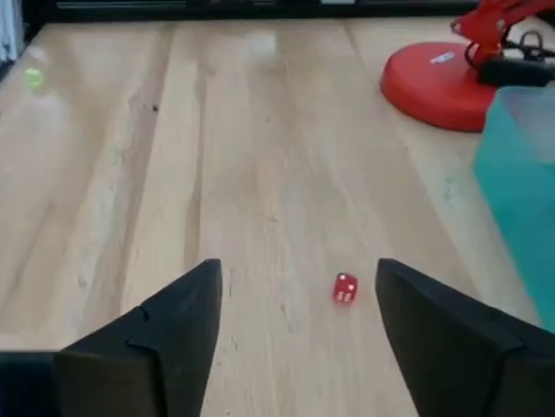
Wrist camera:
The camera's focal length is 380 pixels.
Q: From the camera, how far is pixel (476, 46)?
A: I'd estimate 39.7 cm.
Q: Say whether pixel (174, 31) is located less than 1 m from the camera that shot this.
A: Yes.
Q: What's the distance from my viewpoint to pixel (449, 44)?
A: 43.7 cm.
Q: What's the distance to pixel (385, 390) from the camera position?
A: It's roughly 21.1 cm from the lens.
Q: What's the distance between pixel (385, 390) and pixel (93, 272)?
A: About 19.9 cm.
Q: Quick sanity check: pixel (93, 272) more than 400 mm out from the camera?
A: No.
